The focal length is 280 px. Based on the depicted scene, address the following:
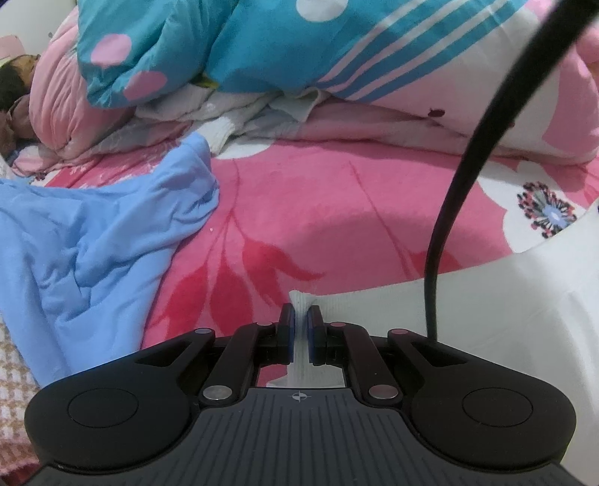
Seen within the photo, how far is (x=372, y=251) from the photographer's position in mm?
237

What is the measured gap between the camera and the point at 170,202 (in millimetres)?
235

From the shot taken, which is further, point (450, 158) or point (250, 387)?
point (450, 158)

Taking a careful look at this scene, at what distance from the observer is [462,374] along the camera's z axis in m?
0.063

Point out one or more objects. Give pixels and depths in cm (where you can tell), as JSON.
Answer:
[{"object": "checked cloth", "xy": [11, 374]}, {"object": "black cable", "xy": [460, 179]}, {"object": "pink flowered bedspread", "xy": [318, 209], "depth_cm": 27.3}, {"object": "white garment", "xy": [505, 306], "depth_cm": 18.4}, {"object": "crumpled light blue garment", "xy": [93, 239], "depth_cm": 20.2}]

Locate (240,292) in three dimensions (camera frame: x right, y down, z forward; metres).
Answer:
(-0.048, 0.035, 0.217)

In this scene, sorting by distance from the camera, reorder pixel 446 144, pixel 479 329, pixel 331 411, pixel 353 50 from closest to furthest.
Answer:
pixel 331 411, pixel 479 329, pixel 353 50, pixel 446 144

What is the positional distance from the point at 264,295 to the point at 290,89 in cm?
26.0

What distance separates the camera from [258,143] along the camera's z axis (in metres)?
0.366

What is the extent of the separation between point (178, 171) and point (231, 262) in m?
0.099

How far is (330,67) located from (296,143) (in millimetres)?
119

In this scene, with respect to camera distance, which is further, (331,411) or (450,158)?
(450,158)

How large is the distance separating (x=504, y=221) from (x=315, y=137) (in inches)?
10.24

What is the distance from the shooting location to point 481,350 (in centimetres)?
16.3

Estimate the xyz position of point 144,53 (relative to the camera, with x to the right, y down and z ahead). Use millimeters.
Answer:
(-203, -254, 253)

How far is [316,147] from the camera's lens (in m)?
0.345

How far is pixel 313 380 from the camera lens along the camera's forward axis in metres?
0.148

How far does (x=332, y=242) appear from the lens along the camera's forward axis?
0.245 meters
